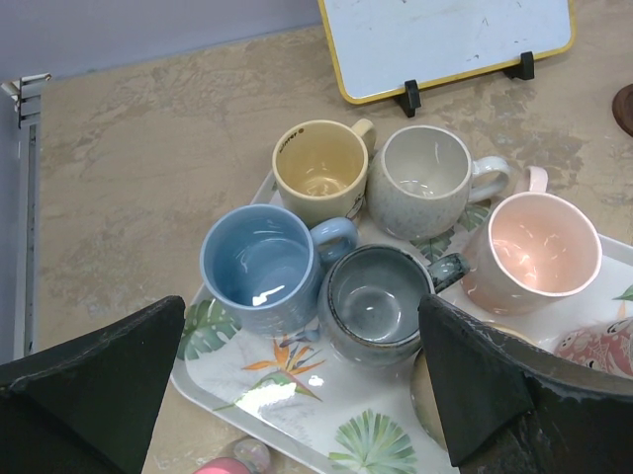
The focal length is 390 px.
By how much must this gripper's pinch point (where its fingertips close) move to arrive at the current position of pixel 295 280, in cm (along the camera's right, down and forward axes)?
(-1.7, 1.5, 22.7)

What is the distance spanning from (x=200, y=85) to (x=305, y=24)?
17.3 centimetres

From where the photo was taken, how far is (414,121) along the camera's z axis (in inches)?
17.91

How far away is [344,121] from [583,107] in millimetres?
289

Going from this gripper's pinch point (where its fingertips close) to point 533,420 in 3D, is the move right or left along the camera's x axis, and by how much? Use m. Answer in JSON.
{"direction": "right", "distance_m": 0.048}

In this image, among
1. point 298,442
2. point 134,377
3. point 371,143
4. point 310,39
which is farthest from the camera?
point 310,39

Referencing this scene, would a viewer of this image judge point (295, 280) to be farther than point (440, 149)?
Yes

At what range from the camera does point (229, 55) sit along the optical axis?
0.506m

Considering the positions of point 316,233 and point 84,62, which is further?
point 84,62

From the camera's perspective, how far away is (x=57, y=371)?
0.078 metres

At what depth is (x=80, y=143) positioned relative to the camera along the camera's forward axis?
18.13 inches

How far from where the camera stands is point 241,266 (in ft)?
1.190

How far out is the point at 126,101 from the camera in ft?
1.582

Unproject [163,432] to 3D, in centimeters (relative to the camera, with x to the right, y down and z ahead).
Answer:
(-14.0, 17.0, 33.8)

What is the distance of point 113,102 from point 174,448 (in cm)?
41.1

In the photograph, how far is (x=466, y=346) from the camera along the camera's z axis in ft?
0.337

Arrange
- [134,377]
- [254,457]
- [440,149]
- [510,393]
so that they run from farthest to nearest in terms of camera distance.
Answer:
[440,149]
[254,457]
[134,377]
[510,393]

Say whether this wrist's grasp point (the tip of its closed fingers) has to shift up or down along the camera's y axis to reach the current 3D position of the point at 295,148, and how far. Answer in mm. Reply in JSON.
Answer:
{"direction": "up", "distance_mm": 107}

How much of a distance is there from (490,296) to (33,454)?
0.326 meters

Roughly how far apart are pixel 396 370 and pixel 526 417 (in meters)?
0.287

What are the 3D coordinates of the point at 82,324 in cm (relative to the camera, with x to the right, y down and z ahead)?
(-23.6, 8.3, 37.6)

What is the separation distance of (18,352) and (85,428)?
395mm

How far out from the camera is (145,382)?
0.381 ft

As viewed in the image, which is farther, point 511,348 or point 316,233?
point 316,233

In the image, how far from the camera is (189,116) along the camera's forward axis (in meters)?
0.469

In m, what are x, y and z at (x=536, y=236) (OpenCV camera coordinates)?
(0.192, -0.003, 0.341)

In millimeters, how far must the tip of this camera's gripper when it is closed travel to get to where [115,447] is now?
73
